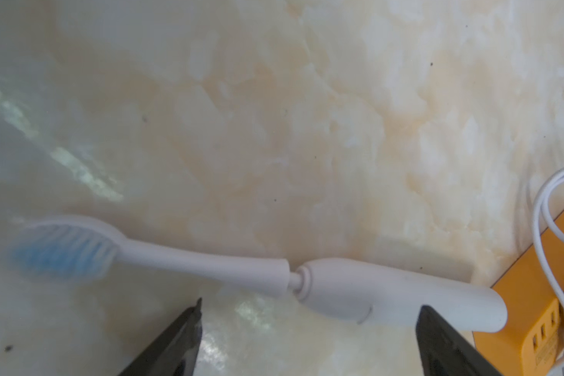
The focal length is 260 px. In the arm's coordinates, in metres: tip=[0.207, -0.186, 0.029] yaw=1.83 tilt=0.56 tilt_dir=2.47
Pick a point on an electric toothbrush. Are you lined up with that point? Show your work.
Electric toothbrush: pixel (343, 290)
Where the gripper would land: (296, 302)
Offset right in the image ≈ 0.018 m
Offset up in the image ≈ 0.005 m
Image right, in the arm's axes = (cos(yaw), sin(yaw)) = (cos(1.83), sin(1.83)) = (-0.256, 0.967)
Image up, in the arm's axes = (-sin(yaw), cos(yaw)) = (-0.967, -0.256)
Move = offset right × image right + offset up × image up = 0.018 × (-0.256, 0.967) + 0.005 × (-0.967, -0.256) = (-0.009, 0.016) m
New position = tip + move = (0.207, -0.186) + (-0.009, 0.016) = (0.198, -0.170) m
Length of the move = √((-0.009)² + 0.016²) = 0.018 m
Lined up (within 0.02 m)? 0.018 < 0.02, so yes
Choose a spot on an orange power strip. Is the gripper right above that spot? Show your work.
Orange power strip: pixel (519, 281)
Where the gripper would land: (296, 302)
Offset right in the image ≈ 0.173 m
Offset up in the image ≈ -0.034 m (measured in the arm's xy plane; from this camera angle, the point appears above the landing spot)
Image right, in the arm's axes = (cos(yaw), sin(yaw)) = (cos(1.83), sin(1.83)) = (-0.256, 0.967)
Image up, in the arm's axes = (-sin(yaw), cos(yaw)) = (-0.967, -0.256)
Move = offset right × image right + offset up × image up = 0.173 × (-0.256, 0.967) + (-0.034) × (-0.967, -0.256) = (-0.011, 0.176) m
New position = tip + move = (0.207, -0.186) + (-0.011, 0.176) = (0.196, -0.010) m
Length of the move = √((-0.011)² + 0.176²) = 0.176 m
Lined up (within 0.02 m)? 0.176 ≥ 0.02, so no
